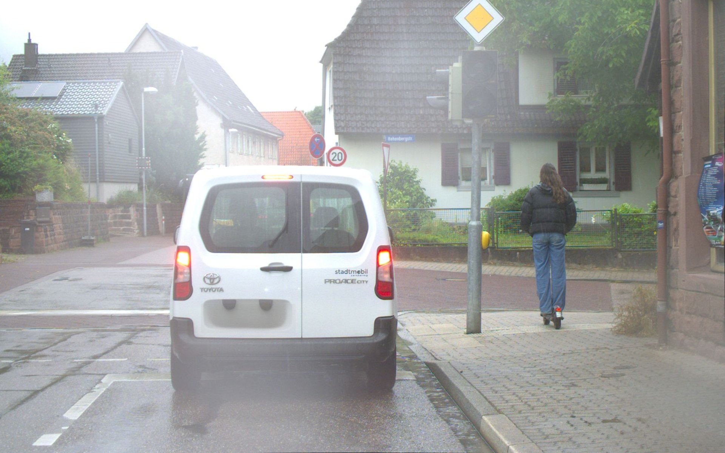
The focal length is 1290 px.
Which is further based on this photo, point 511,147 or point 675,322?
point 511,147

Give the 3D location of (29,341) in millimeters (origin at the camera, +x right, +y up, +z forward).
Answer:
(-3688, -1322, 14419)

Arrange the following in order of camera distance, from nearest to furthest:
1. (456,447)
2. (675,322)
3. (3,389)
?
(456,447), (3,389), (675,322)

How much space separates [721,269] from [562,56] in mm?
28406

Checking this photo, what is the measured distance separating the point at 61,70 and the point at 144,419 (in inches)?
2476

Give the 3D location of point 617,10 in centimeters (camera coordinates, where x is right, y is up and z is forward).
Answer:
(611, 497, 3068)

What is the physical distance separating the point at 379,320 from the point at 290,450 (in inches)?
46.0

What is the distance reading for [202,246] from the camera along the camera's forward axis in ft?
31.9

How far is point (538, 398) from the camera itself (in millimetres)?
9412

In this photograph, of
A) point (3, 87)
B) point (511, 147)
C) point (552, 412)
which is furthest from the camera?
point (3, 87)

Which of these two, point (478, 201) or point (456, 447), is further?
point (478, 201)

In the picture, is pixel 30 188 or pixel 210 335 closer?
pixel 210 335

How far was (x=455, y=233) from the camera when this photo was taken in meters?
32.5

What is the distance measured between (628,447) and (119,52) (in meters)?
65.9

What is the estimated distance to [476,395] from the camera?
9577mm

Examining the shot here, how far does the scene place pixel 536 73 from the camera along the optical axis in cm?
3896

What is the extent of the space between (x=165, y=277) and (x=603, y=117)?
28489 mm

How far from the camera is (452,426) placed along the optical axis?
902 centimetres

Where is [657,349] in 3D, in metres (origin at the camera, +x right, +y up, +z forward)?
(2.74, -1.16, 11.88)

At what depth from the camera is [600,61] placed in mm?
32043

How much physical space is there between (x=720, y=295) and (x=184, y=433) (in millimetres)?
4575

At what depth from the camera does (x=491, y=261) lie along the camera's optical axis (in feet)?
93.5

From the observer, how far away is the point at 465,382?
33.5 ft
